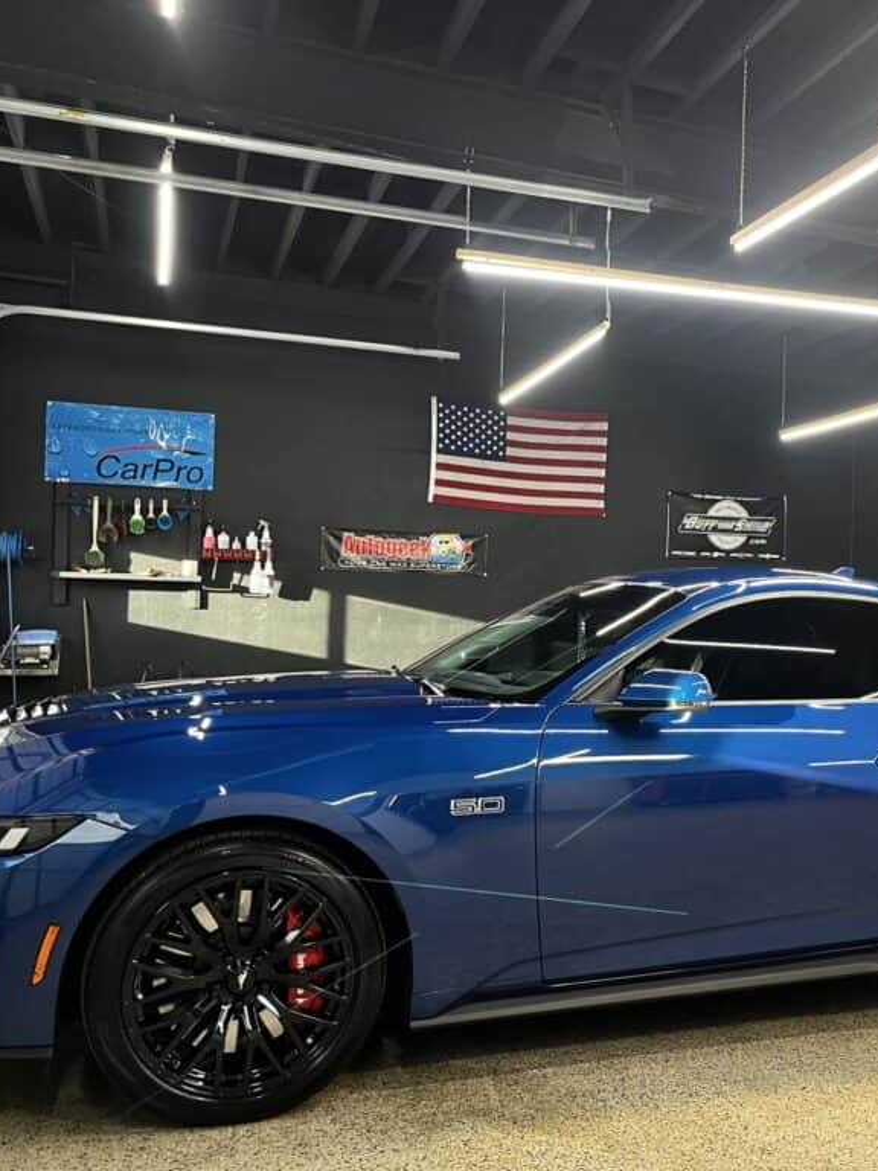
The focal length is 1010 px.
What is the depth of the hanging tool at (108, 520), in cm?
800.8
